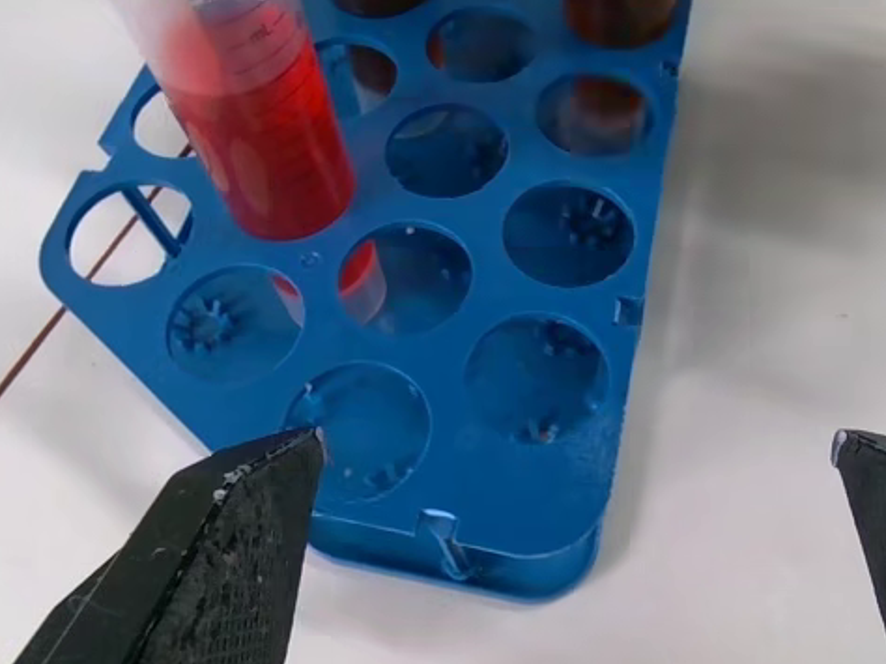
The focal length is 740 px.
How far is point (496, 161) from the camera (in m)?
0.18
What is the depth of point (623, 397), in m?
0.14
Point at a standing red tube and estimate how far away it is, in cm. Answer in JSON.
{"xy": [266, 126], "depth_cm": 13.1}
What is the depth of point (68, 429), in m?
0.20
